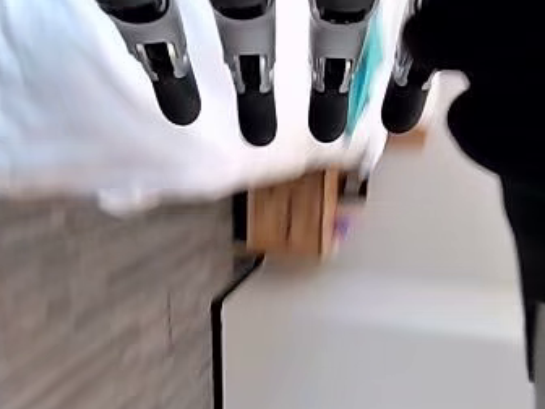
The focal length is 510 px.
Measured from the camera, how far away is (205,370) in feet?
5.417

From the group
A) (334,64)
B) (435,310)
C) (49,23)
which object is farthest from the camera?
(435,310)

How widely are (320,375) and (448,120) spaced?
1.621 meters

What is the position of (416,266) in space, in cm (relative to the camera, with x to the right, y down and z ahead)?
(56.0, 24.2, 190.3)

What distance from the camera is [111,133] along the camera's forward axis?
0.475 metres

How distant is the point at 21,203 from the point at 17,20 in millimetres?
552

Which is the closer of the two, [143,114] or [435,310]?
[143,114]

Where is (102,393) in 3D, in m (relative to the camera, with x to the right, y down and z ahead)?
(-0.379, 0.429, 1.167)

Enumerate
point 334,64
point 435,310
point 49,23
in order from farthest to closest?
point 435,310 > point 49,23 > point 334,64

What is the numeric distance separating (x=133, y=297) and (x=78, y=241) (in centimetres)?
24.4

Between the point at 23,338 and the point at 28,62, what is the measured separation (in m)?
0.659

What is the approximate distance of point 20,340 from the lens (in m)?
0.951

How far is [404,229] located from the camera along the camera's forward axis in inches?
75.17

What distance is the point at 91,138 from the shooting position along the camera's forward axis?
480 mm

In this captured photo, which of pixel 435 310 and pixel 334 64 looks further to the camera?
pixel 435 310

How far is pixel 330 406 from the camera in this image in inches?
62.99

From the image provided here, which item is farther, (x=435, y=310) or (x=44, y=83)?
(x=435, y=310)

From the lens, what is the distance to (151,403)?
4.457 ft

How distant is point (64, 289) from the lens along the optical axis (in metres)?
1.040

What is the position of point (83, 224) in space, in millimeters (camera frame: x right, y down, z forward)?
(-377, 44, 1076)

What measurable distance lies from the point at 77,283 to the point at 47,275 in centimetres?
7.7

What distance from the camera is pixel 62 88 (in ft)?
1.521

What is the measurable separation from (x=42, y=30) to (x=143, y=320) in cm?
95.9
